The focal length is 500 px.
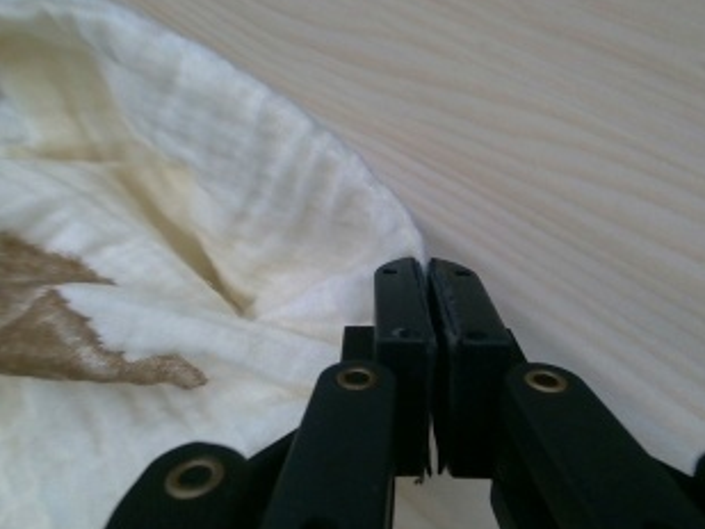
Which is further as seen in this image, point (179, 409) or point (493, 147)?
point (493, 147)

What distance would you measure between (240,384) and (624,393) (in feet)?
0.36

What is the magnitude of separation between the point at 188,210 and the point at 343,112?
0.247 ft

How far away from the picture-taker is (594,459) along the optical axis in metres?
0.05

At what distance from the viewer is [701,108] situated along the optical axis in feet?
0.60

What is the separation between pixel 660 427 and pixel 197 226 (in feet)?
0.51

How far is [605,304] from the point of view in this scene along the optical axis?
151mm

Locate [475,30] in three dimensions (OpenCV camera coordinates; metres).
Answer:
(0.056, -0.106, 0.221)

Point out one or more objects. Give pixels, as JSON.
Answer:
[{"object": "cloth", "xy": [172, 169]}]

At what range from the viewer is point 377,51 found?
222mm

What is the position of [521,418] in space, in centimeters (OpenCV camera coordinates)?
(2.1, 1.9, 6.2)

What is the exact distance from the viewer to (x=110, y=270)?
16.7 cm

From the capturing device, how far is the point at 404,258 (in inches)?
4.43

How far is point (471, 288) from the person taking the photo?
0.09 m

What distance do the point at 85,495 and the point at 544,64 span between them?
220 mm

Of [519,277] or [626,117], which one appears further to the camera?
[626,117]

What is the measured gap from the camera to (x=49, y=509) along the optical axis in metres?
0.12

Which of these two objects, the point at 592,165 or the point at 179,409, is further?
the point at 592,165
